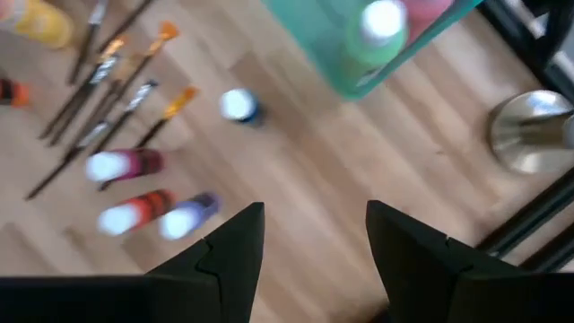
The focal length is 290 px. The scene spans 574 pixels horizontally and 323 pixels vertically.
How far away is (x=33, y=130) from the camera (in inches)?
14.84

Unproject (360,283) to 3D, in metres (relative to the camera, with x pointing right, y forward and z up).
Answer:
(0.087, 0.377, -0.159)

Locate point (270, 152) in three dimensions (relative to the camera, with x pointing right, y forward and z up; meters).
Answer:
(-0.029, 0.370, 0.011)

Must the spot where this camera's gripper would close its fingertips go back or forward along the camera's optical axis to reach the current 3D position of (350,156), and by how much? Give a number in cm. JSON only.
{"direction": "forward", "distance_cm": 25.8}

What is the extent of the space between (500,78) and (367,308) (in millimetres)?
333

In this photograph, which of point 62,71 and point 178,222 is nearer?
point 178,222

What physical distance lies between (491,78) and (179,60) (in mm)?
388

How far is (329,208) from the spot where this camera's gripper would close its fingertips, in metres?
0.268

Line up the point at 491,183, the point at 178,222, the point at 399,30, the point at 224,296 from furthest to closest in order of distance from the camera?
the point at 491,183, the point at 178,222, the point at 399,30, the point at 224,296

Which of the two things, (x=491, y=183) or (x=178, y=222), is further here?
(x=491, y=183)

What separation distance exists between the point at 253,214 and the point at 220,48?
0.325 meters

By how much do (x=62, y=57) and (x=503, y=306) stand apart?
48.8 centimetres

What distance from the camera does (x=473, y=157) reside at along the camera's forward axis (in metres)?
0.361

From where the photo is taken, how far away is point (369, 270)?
14.76 inches

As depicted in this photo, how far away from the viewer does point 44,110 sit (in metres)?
0.375

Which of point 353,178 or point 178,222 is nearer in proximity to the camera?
point 178,222

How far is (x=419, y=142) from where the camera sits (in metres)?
0.362

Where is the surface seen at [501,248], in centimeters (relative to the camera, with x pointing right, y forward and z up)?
(25.5, 35.2, -10.6)

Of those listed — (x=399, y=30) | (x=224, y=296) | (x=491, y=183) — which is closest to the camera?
(x=224, y=296)

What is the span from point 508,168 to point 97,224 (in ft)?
1.745

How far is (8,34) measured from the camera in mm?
369

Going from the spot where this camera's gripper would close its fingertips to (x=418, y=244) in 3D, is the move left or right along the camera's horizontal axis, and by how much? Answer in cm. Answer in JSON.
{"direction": "right", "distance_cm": 2.0}

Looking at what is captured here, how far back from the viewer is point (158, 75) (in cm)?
36.7

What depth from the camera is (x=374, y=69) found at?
24.0 centimetres

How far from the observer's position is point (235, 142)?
0.370 meters

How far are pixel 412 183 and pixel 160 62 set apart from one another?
354mm

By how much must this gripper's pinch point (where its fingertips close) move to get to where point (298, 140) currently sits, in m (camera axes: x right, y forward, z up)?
(-0.004, 0.258, 0.045)
